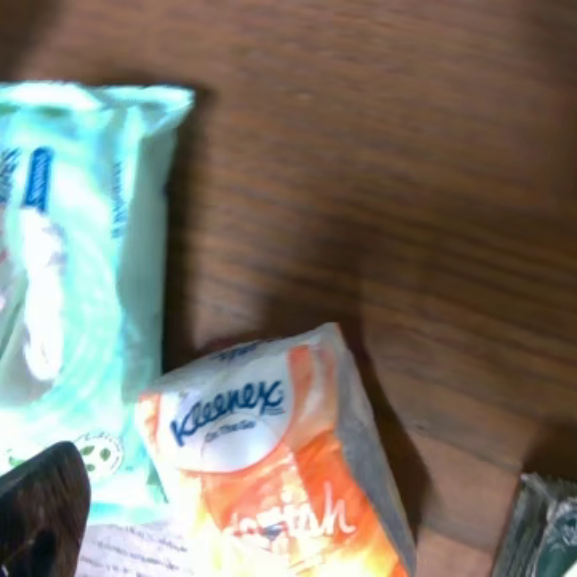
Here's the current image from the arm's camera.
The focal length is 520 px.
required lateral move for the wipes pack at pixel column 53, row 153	Left
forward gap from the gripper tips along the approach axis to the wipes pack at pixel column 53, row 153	6 centimeters
